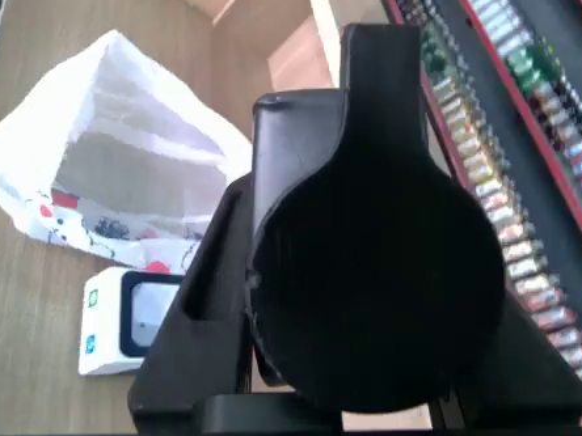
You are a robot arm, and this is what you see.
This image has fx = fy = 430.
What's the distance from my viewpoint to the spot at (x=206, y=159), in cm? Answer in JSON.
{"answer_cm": 58}

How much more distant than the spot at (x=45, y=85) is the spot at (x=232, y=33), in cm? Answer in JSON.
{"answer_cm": 40}

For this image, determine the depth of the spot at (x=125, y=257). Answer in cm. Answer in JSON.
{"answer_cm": 41}

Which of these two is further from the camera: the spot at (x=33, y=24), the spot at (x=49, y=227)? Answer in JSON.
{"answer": "spot at (x=33, y=24)"}

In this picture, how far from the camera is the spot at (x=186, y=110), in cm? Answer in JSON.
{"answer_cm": 55}

